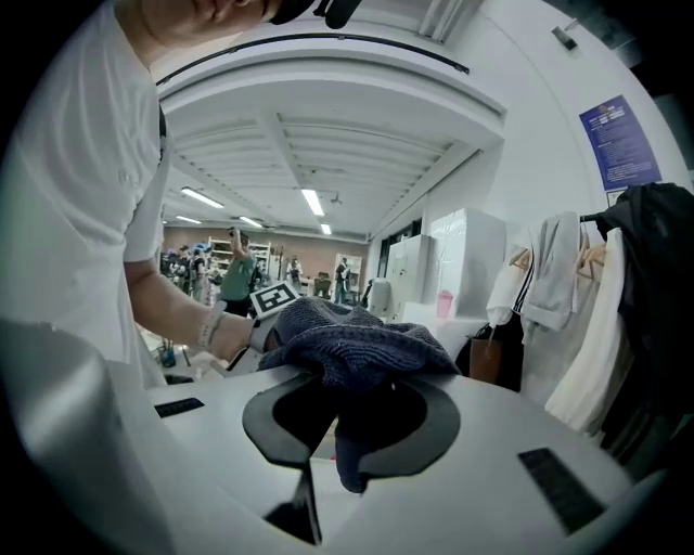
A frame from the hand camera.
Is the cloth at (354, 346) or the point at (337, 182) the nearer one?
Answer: The cloth at (354, 346).
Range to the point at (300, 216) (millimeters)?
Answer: 3800 millimeters.
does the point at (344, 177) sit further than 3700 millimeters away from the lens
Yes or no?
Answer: No.
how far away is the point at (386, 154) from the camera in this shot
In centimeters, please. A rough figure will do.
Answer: 169 centimeters.
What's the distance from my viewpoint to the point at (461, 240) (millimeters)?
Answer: 849 millimeters.
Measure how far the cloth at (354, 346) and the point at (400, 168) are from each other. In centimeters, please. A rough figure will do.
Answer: 246 centimeters.
